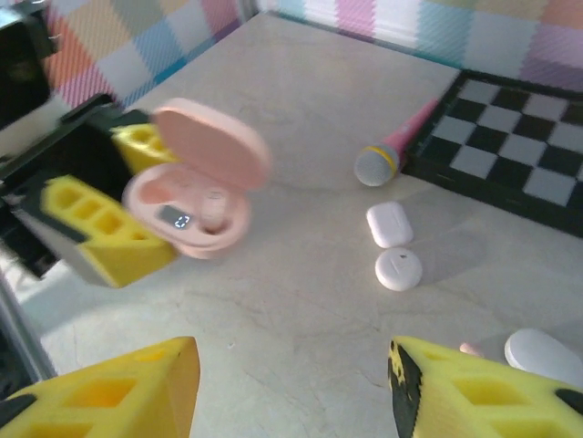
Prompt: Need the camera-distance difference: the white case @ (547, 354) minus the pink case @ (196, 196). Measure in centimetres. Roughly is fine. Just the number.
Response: 14

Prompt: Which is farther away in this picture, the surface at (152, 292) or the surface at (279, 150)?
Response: surface at (279, 150)

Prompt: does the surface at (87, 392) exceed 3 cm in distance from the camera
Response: Yes

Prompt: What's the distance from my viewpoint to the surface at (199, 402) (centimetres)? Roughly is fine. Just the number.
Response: 37

